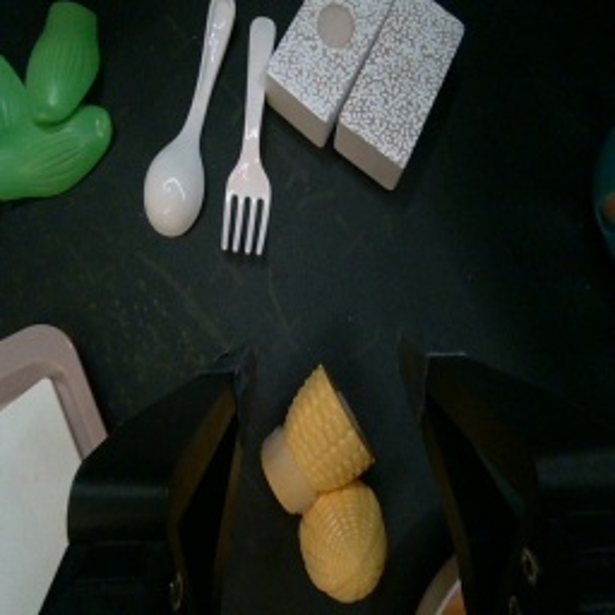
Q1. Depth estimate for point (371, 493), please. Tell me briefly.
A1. 168 mm, roughly.

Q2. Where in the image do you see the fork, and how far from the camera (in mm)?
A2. (251, 145), 196 mm

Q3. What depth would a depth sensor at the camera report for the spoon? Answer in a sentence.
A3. I'd say 193 mm.

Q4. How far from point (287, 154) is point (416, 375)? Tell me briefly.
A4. Close to 121 mm.

